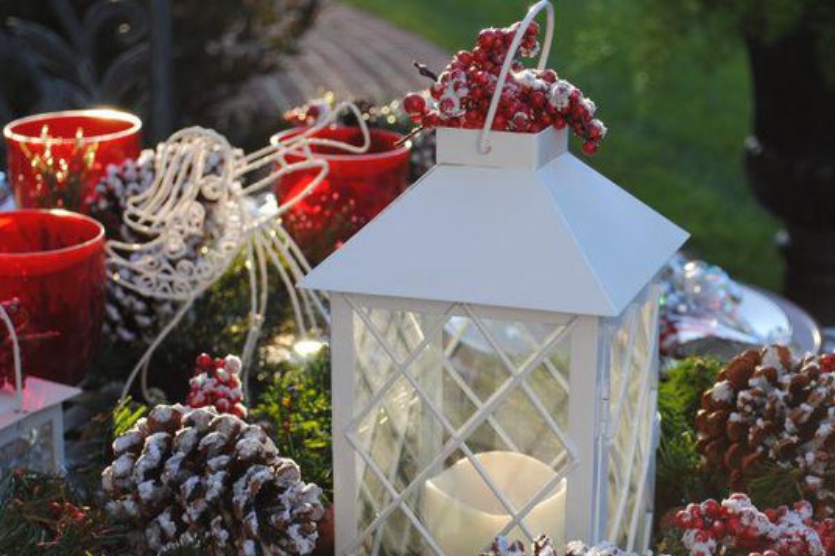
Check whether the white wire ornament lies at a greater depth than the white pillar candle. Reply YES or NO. YES
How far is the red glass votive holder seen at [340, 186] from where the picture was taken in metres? 1.331 m
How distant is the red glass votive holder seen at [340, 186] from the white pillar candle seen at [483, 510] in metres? 0.314 m
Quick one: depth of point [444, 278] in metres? 0.993 m
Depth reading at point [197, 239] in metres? 1.275 m
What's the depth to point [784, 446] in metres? 1.102 m
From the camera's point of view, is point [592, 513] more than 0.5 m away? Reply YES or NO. YES
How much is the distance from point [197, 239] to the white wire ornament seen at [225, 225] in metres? 0.020 m
